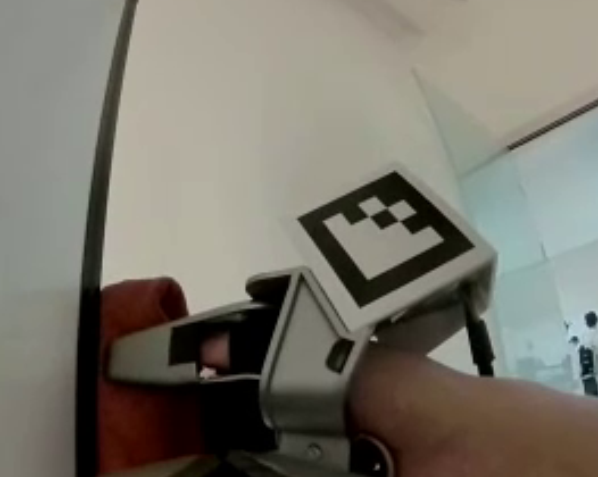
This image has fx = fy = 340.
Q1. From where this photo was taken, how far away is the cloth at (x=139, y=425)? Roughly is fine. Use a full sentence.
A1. The cloth at (x=139, y=425) lies at roughly 15 cm from the camera.

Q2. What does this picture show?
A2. A hand-held grey gripper with a black-and-white square marker on it is up against a reddish-orange cloth, with a person's arm reaching in from the right.

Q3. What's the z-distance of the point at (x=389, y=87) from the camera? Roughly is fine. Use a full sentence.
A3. Looking through the camera, the point at (x=389, y=87) is about 183 cm away.

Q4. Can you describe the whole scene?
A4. A grey gripper device with a black-and-white square marker reaches toward a reddish-orange cloth beside a dark vertical edge on the left, and a person's bare arm extends in from the right. Behind it is a plain pale wall or surface. On the right are glass panels, with small figures of people in the distance.

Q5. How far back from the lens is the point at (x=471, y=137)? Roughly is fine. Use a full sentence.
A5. The distance between the lens and the point at (x=471, y=137) is 144 cm.

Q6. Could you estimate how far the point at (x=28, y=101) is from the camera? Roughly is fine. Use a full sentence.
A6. The picture puts the point at (x=28, y=101) at a depth of 14 cm.

